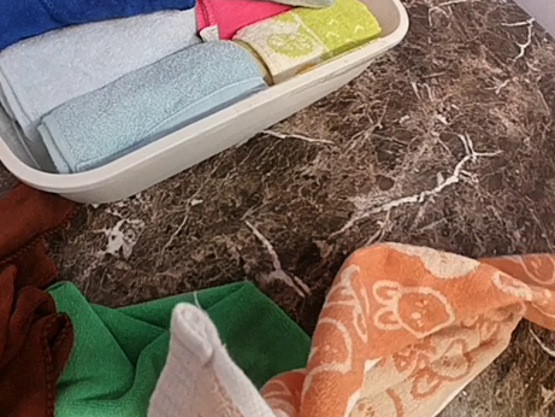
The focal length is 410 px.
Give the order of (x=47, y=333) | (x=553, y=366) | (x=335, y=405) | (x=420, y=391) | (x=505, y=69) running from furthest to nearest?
1. (x=505, y=69)
2. (x=553, y=366)
3. (x=420, y=391)
4. (x=47, y=333)
5. (x=335, y=405)

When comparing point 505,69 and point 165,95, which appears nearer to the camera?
point 165,95

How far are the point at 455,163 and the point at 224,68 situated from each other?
0.769ft

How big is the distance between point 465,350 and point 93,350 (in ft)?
0.804

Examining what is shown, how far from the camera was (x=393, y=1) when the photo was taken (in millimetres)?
337

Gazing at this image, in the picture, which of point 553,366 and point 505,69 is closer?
point 553,366

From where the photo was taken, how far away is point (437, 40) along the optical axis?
17.88 inches

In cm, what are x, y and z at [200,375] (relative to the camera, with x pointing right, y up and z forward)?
(-2.0, -4.3, 10.0)

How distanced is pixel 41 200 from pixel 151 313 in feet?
0.379

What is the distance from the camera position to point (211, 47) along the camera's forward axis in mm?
286

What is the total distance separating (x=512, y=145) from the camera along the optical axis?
40.2cm

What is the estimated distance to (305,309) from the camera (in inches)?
11.21

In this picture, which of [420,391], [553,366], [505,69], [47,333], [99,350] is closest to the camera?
[47,333]

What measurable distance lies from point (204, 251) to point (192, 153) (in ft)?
0.227

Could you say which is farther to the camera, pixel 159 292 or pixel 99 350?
pixel 159 292

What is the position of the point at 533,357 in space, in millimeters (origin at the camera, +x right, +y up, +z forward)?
(228, -127, 300)

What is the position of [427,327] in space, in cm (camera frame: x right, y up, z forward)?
(8.3, -6.4, 21.0)

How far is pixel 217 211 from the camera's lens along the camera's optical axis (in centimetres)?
30.4

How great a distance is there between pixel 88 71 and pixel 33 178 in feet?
0.373

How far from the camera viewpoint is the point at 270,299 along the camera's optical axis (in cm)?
28.3

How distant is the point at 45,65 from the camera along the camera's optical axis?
26.7cm

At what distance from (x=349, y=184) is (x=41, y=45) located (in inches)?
10.75

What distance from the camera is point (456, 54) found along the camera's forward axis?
45.0cm
